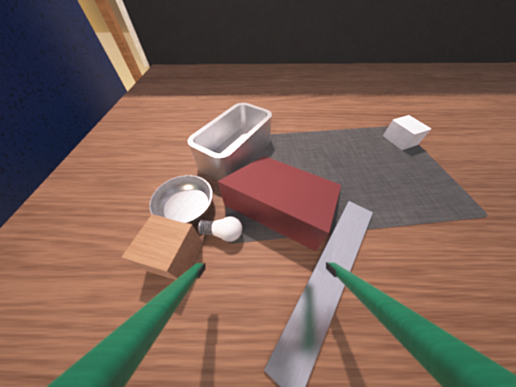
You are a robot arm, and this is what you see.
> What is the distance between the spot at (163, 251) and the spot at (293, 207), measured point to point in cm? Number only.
13
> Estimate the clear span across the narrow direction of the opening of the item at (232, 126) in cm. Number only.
6
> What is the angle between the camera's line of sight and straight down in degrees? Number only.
37
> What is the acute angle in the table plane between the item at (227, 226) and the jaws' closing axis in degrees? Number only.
5
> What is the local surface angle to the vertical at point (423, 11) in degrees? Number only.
0
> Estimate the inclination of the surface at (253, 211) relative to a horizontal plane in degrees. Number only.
90
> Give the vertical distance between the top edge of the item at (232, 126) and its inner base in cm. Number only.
4
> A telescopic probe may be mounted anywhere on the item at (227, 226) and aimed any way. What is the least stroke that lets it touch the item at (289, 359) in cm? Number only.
9
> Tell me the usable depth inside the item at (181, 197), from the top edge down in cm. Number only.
2
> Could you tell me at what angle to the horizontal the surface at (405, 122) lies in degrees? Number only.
1
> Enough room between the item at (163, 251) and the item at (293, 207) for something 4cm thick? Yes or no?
Yes.
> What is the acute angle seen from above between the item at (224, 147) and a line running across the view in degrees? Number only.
57
